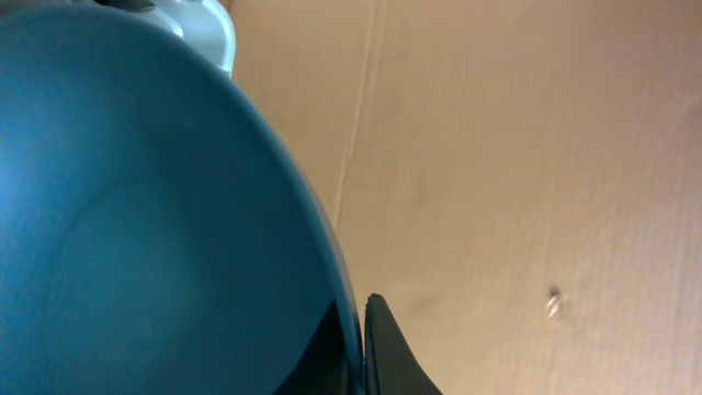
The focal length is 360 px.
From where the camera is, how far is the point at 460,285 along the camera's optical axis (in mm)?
309

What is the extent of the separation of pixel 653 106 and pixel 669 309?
0.159m

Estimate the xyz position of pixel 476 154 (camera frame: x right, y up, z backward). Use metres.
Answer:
(0.115, 0.037, -0.317)

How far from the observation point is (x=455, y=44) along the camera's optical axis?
33.4 centimetres

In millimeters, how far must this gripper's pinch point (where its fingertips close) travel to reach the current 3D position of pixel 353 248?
247

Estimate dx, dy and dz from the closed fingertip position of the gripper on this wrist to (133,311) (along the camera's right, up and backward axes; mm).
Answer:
(-84, -10, -44)

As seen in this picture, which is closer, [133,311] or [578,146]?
[133,311]

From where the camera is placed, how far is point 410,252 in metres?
0.325

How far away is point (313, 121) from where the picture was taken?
0.368 metres

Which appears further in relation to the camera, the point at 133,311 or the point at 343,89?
the point at 343,89

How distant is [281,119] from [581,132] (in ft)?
0.922

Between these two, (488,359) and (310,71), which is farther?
(310,71)

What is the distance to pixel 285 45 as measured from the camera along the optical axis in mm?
387

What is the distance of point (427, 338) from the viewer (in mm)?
313

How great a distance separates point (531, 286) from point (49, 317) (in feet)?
1.025

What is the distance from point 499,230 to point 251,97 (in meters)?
0.289

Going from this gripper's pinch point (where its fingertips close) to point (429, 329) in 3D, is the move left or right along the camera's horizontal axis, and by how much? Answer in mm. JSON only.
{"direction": "right", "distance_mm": 72}

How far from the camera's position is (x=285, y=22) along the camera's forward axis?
0.391 metres

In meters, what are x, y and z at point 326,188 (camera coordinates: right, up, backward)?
(-0.021, 0.008, -0.355)

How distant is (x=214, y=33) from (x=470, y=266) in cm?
27.9

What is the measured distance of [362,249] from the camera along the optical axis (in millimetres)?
338

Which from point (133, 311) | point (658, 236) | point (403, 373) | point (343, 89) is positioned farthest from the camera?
point (343, 89)

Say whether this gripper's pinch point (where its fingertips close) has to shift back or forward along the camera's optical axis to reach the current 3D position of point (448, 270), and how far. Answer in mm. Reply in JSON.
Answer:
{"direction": "forward", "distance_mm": 219}

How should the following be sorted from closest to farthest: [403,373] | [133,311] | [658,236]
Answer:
[403,373] < [133,311] < [658,236]

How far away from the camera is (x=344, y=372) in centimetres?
6.3

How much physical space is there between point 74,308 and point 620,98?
0.389 m

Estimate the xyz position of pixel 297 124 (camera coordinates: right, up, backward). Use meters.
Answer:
(-0.052, 0.074, -0.373)
